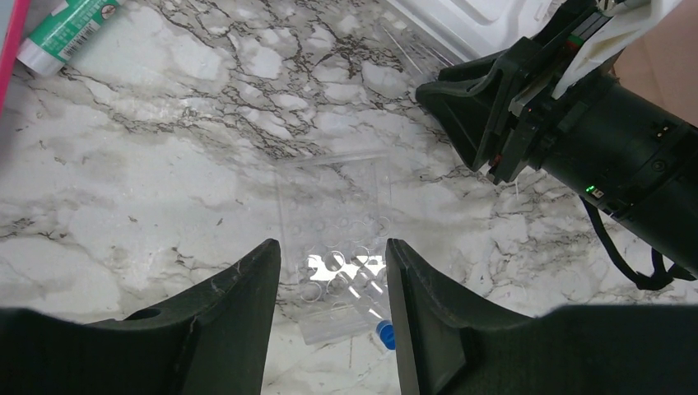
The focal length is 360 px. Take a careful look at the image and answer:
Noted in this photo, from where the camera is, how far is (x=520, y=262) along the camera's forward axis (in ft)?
1.151

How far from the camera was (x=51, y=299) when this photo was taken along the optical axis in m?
0.230

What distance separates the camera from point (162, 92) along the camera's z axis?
23.2 cm

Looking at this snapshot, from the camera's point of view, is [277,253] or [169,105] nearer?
[277,253]

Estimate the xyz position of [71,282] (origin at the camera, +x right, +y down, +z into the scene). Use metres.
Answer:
(-0.185, 0.053, 0.232)

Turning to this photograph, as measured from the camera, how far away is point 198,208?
0.250 meters

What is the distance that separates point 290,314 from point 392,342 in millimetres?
102

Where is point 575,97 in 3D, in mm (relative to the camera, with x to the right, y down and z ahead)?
(111, -52, 175)

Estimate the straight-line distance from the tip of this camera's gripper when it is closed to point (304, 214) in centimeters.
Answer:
12.9

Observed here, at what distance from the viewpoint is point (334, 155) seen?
0.275 metres

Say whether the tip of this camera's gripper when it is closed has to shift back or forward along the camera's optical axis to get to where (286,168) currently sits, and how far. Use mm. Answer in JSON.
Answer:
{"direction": "forward", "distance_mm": 115}

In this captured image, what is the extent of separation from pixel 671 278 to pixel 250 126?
0.901 ft

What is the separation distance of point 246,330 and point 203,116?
0.614 feet

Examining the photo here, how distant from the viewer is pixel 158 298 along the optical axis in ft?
0.823

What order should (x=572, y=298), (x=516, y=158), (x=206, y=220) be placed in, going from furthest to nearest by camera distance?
(x=572, y=298)
(x=206, y=220)
(x=516, y=158)

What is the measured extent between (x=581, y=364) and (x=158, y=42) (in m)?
0.269

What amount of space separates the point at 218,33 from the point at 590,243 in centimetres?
40.3

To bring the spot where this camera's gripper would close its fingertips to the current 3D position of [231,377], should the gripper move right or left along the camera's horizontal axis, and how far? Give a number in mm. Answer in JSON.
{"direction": "left", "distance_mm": 21}

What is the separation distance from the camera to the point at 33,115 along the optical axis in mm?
212

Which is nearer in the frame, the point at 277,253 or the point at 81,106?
the point at 277,253

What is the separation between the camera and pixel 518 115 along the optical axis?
0.171 m

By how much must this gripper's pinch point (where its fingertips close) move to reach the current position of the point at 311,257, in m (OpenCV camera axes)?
(-0.025, 0.025, 0.132)

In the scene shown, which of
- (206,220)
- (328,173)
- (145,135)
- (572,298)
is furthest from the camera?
(572,298)

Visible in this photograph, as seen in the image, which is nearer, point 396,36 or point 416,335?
point 416,335

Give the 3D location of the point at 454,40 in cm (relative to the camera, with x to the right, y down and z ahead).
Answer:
(8.2, -12.9, 28.5)

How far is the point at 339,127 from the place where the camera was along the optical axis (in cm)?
27.2
